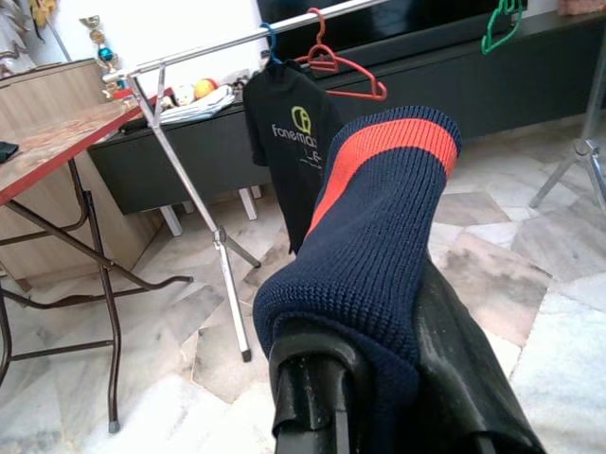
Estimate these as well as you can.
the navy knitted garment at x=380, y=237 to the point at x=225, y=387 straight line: 108.9 centimeters.
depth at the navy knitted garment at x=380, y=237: 6.7 centimeters.
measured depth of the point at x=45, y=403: 115.0 centimeters.
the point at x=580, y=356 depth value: 87.1 centimeters.
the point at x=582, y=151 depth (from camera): 105.6 centimeters.
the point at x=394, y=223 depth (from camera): 7.1 centimeters.
